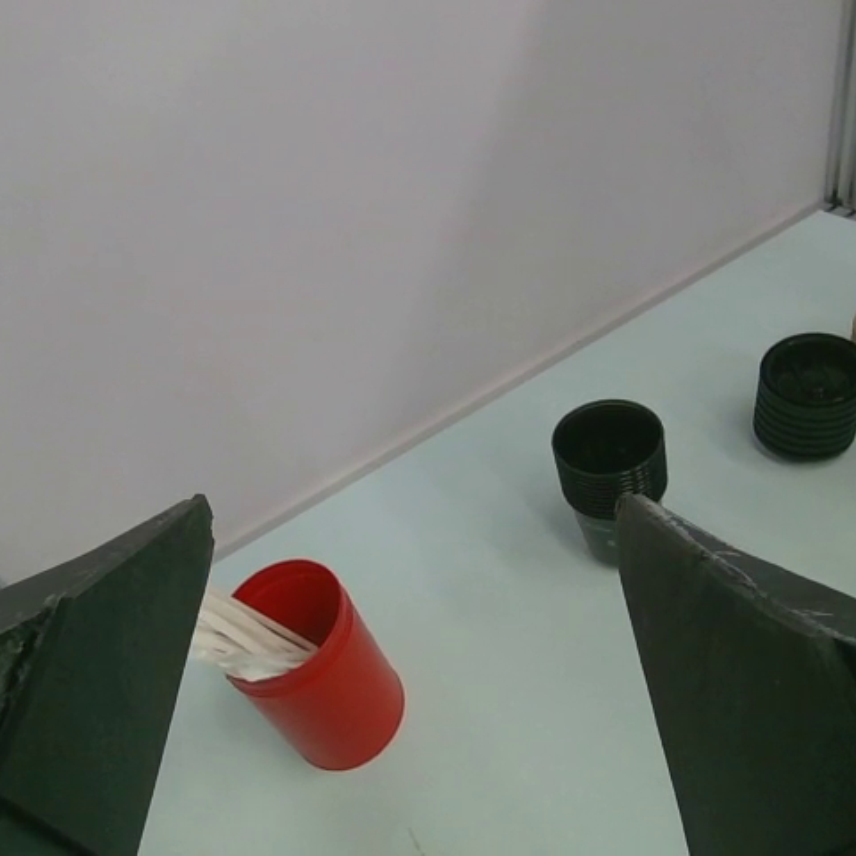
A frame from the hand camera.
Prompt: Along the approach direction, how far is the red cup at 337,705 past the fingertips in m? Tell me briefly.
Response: 0.09 m more.

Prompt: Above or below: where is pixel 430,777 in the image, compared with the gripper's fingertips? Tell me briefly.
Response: In the image, pixel 430,777 is below the gripper's fingertips.

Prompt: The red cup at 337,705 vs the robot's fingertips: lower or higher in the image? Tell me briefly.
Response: The red cup at 337,705 is lower in the image.

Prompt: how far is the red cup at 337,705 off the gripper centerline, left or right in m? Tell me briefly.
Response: For the red cup at 337,705: 0.06 m left.

